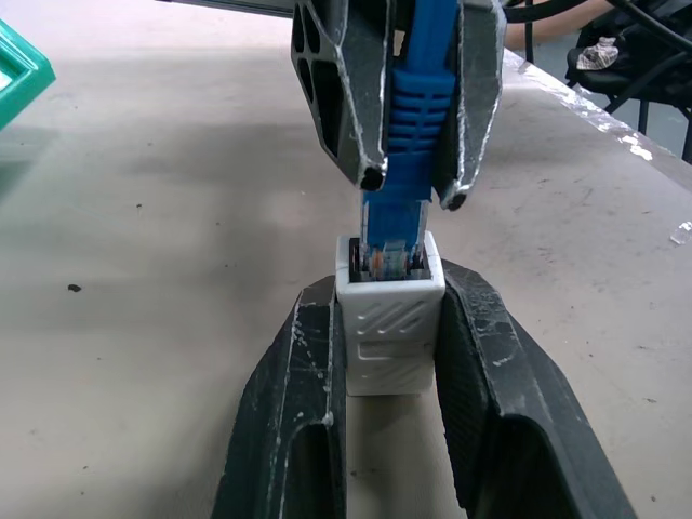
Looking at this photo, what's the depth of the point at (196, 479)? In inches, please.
~3.2 in
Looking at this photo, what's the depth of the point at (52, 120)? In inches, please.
~7.1 in
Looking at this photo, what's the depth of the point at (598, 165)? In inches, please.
~6.9 in
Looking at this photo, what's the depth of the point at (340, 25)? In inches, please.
~2.6 in
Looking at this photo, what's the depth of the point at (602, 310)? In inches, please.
~4.5 in
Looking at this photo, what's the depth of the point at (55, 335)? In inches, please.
~4.0 in
